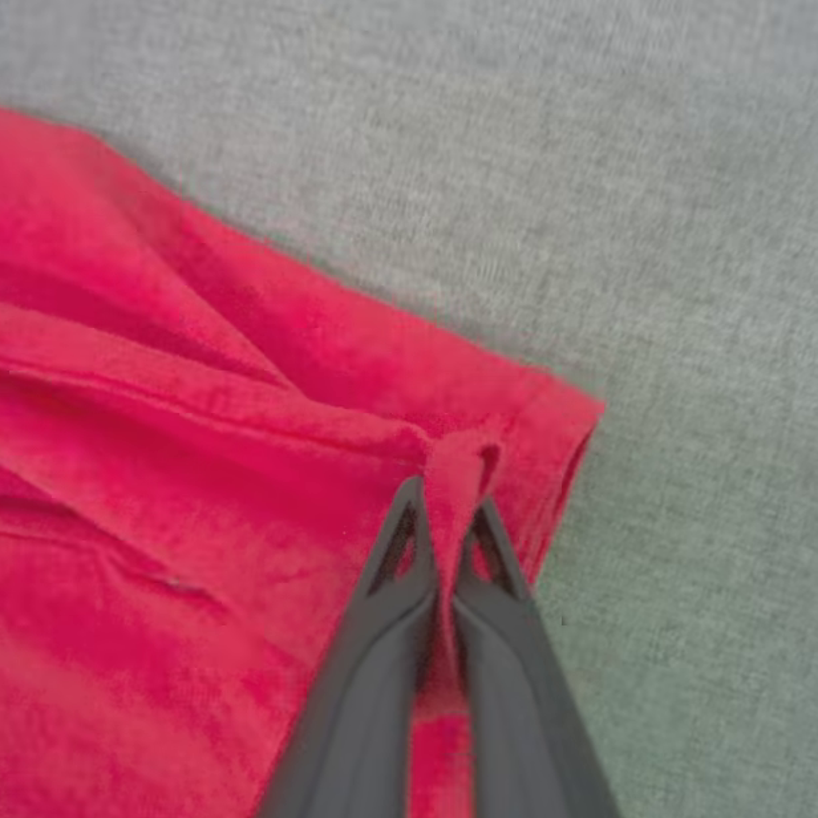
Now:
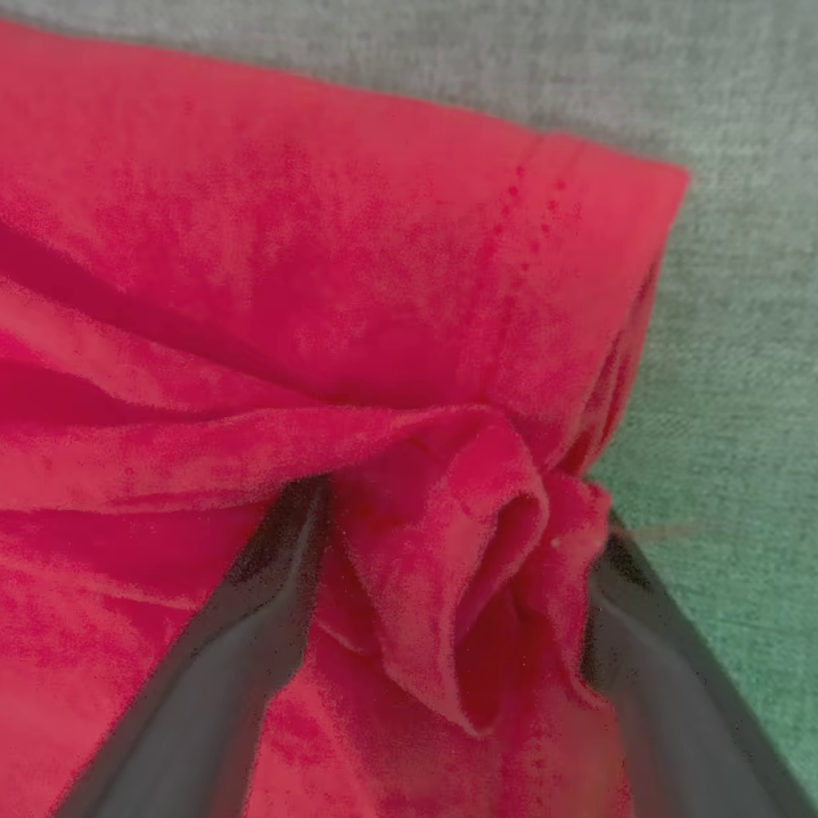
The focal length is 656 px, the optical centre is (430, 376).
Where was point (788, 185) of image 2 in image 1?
[652, 463]
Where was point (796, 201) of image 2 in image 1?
[656, 473]
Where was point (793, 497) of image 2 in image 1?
[633, 654]
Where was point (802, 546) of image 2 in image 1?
[635, 688]
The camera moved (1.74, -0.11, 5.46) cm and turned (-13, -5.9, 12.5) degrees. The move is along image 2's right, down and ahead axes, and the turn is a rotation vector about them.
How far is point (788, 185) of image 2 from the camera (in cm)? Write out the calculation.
Match in image 1: (652, 463)
Lens distortion: small
Corrected for the turn = (652, 463) rotated by (13, 5.9, -12.5) degrees = (729, 255)
Shift in y = 255 - 185 = 70 px
Pixels from centre = 255 - 376 = -121 px
Depth = (focal length * move down - pixels from centre * move ahead) / shift = (656 * (-0.11) - (-121) * 5.46) / 70 = (-72.16 - (-660.66)) / 70 = 588.5 / 70 = 8.4 cm
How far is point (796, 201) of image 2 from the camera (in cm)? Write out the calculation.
Match in image 1: (656, 473)
Lens distortion: small
Corrected for the turn = (656, 473) rotated by (13, 5.9, -12.5) degrees = (735, 264)
Shift in y = 264 - 201 = 63 px
Pixels from centre = 264 - 376 = -112 px
Depth = (focal length * move down - pixels from centre * move ahead) / shift = (656 * (-0.11) - (-112) * 5.46) / 63 = (-72.16 - (-611.52)) / 63 = 539.36 / 63 = 8.6 cm
